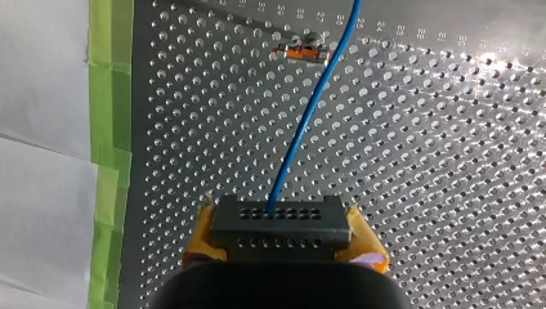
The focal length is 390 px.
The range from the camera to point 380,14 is 38.0 cm.
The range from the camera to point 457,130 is 40.9 cm.
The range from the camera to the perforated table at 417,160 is 42.4 cm.
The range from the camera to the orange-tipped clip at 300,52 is 24.7 cm.
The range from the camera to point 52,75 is 44.8 cm.
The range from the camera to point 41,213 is 52.4 cm.
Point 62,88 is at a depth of 45.1 cm.
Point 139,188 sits 48.3 cm from the camera.
